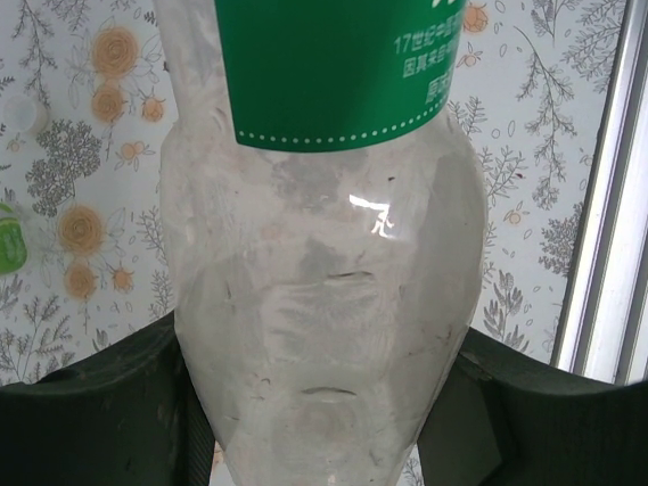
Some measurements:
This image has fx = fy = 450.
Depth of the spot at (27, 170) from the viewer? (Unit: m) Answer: ~0.363 meters.
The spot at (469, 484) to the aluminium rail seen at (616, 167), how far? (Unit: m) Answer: ~0.310 meters.
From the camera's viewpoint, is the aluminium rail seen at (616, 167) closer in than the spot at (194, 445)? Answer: No.
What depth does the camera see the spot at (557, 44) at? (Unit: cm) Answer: ~31.6 centimeters.
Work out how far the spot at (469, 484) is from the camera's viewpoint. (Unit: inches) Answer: ~3.3 inches.
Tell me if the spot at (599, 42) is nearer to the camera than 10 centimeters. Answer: No.
